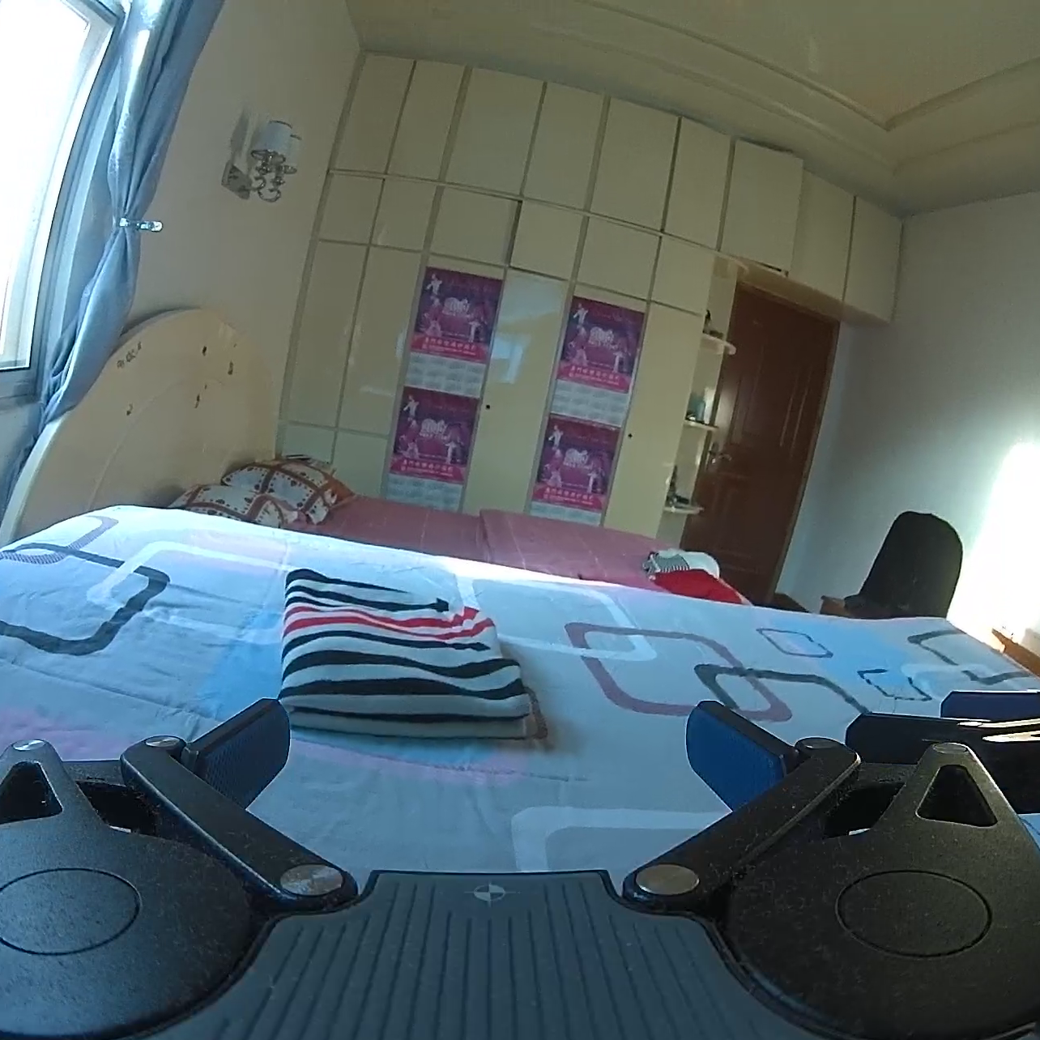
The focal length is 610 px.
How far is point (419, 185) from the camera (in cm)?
267.3
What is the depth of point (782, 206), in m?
2.745
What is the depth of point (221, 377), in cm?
191.0
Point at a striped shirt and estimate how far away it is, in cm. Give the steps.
Pixel: (402, 669)
Edge pixels: (281, 649), (513, 658)
Size in the image = √((513 − 281)² + (658 − 649)²) = 232 px
Actual size ≈ 21.2 cm
Distance from the camera = focal length × actual size ÷ size in the image = 610 × 21.2 ÷ 232 = 55.7 cm
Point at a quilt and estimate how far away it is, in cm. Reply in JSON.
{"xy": [86, 649], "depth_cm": 48.5}
